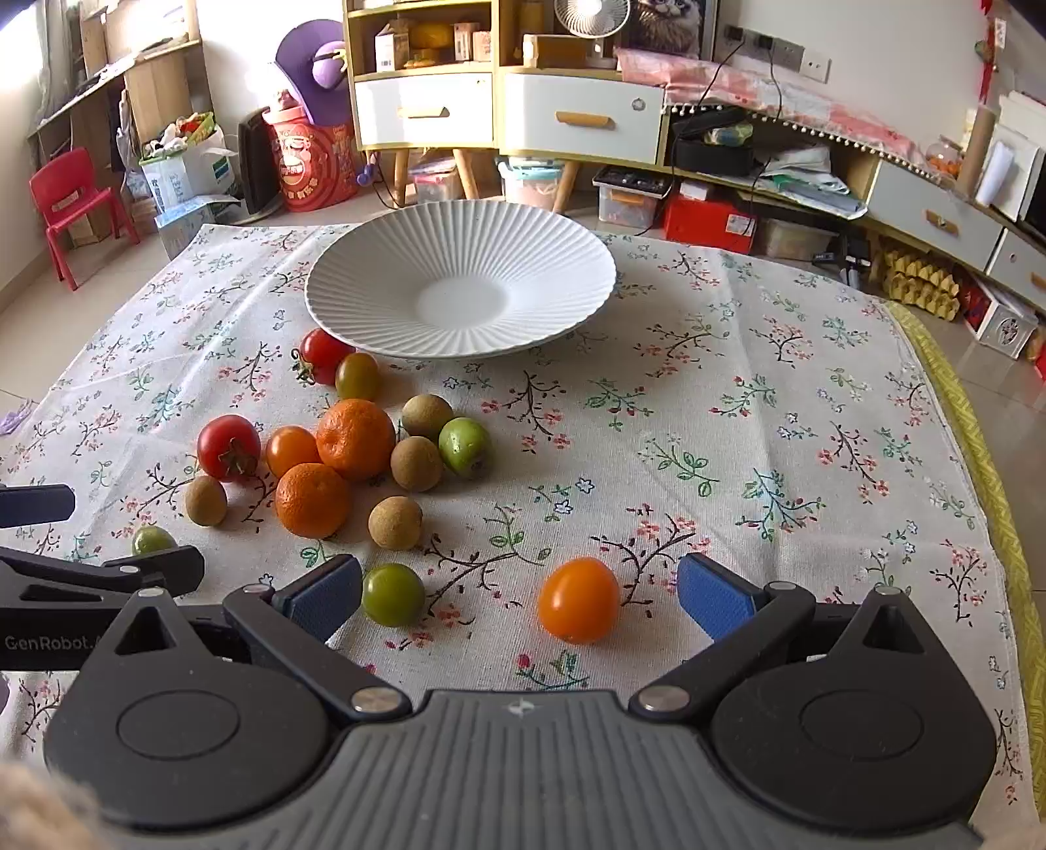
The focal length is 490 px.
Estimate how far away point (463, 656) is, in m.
0.184
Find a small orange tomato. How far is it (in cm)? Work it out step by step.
Pixel: (579, 600)
Edge pixels: (538, 600), (619, 600)
Apparent span = 619 − 538 = 81 px
Actual span ≈ 3.1 cm
Distance = focal length × actual span ÷ apparent span = 490 × 3.1 ÷ 81 = 18.8 cm
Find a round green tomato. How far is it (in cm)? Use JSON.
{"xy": [393, 592], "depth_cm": 18.4}
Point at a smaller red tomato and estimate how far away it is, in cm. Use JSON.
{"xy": [227, 444], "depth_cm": 22.1}
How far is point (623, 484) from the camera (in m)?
0.237
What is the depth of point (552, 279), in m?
0.326
